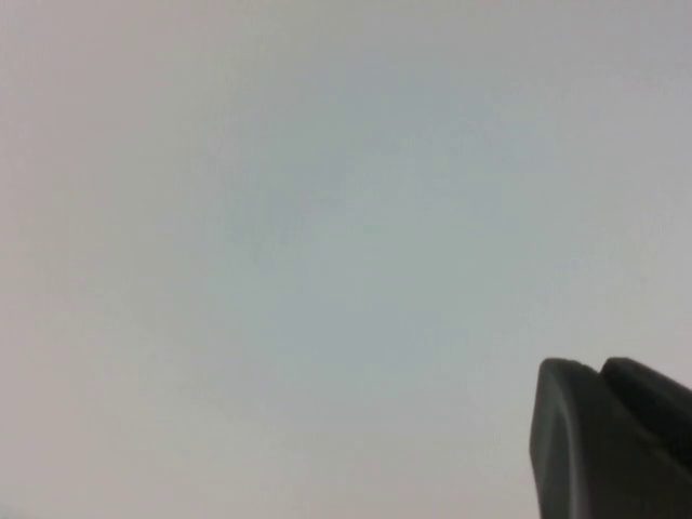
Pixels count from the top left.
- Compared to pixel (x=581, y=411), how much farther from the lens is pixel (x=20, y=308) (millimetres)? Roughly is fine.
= 463
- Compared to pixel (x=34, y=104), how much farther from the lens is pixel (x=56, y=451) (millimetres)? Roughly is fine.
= 129
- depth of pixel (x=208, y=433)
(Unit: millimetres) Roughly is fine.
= 586
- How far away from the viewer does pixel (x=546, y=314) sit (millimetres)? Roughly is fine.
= 512
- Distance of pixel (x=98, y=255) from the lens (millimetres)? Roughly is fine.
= 525
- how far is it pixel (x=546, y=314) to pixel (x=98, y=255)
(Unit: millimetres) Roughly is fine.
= 357
